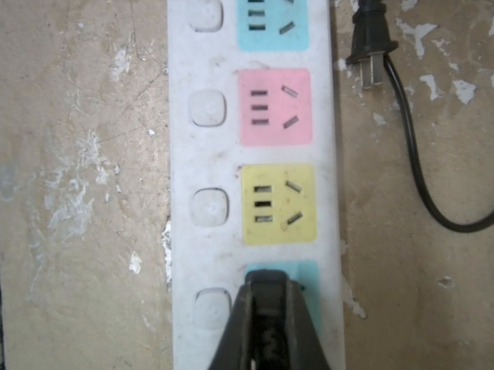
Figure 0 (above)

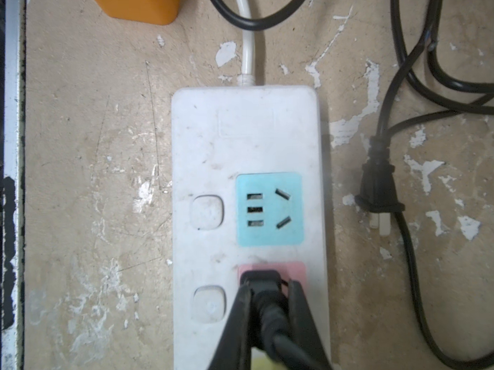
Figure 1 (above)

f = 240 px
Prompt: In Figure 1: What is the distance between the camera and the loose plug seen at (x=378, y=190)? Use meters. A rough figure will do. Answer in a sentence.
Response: That's 0.13 metres.

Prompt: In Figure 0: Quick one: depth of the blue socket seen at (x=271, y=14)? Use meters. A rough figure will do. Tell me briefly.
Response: About 0.12 metres.

